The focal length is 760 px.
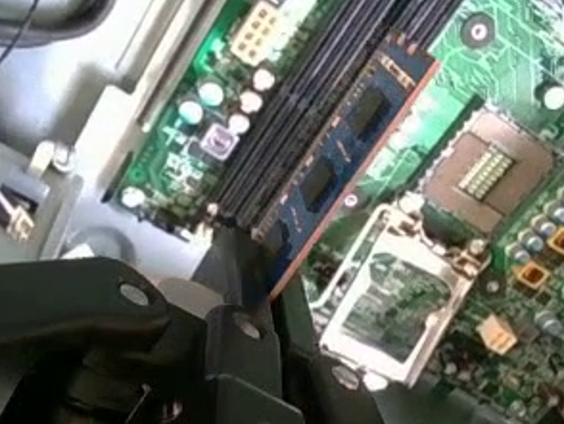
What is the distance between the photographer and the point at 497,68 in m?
0.287

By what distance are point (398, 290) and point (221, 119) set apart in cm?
10.6

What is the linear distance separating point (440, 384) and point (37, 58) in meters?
0.228

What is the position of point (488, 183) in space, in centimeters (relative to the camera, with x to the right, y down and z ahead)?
(7.9, -1.0, 30.5)

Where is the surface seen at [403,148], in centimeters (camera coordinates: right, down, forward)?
(4.6, -2.3, 29.7)

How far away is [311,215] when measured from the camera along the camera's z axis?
0.140m

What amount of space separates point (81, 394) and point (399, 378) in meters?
0.230

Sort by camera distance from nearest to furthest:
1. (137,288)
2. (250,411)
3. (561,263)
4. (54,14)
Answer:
(250,411), (137,288), (54,14), (561,263)

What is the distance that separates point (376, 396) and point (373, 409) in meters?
0.207

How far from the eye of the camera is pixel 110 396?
10.4cm

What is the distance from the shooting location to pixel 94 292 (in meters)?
0.103

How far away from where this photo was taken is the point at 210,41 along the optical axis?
0.899ft

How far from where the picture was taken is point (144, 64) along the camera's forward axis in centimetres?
29.0

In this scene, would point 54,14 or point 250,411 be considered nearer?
point 250,411

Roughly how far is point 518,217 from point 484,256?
0.020 metres

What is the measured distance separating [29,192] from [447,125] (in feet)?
0.511

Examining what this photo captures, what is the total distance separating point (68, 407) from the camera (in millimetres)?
102

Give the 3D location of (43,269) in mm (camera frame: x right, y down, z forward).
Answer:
(-33, 8, 102)

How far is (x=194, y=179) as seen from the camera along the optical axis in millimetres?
295

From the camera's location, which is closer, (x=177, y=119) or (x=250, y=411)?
(x=250, y=411)

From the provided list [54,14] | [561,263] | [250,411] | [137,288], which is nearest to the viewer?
[250,411]

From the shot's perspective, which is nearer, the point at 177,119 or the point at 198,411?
the point at 198,411

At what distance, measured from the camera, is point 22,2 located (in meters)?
0.277
